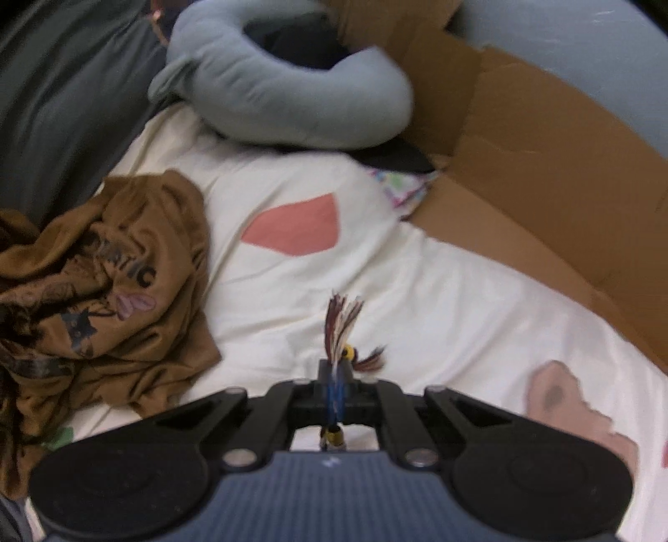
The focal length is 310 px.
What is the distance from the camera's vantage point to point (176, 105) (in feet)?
0.878

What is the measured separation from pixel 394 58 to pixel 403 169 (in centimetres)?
17.5

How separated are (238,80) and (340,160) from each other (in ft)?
0.376

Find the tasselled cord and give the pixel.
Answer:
(340, 321)

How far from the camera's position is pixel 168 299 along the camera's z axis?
0.575 feet

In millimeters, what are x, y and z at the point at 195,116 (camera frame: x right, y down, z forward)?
(-148, -190, 275)

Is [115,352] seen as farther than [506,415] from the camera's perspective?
Yes

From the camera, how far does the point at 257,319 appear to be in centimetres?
21.3

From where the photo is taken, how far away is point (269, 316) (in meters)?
0.215

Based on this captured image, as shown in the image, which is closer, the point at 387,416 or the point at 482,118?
the point at 387,416

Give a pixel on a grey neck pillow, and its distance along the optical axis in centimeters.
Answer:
(284, 100), 21.4 centimeters

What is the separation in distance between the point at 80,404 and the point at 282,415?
0.605 feet

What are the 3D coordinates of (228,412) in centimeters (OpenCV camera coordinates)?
(-2.9, 3.4, 7.8)

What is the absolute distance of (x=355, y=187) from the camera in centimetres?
25.6

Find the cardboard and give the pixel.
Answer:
[543,175]

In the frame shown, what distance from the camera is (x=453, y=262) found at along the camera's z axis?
0.913ft

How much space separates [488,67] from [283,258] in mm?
333

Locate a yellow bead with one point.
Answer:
(349, 353)

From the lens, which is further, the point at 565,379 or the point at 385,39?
the point at 385,39

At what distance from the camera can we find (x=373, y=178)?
272mm

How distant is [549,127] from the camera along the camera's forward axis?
10.13 inches

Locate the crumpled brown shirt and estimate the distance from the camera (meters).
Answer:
[105,283], 0.177 meters
